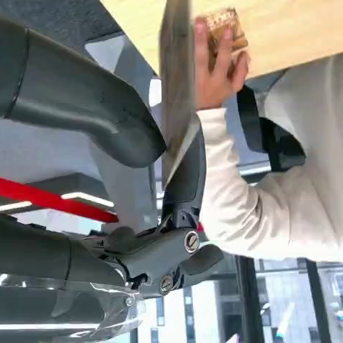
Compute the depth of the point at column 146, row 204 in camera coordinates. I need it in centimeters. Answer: Approximately 125.4 cm.
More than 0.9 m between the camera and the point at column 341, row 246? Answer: no
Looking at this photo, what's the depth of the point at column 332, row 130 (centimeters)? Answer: Depth: 64.1 cm.
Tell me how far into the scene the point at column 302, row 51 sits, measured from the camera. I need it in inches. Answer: 19.0 in or so.
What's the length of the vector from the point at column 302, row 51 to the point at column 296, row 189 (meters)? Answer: It's about 0.268 m.
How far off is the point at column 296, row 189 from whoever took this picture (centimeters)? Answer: Looks like 62.1 cm.
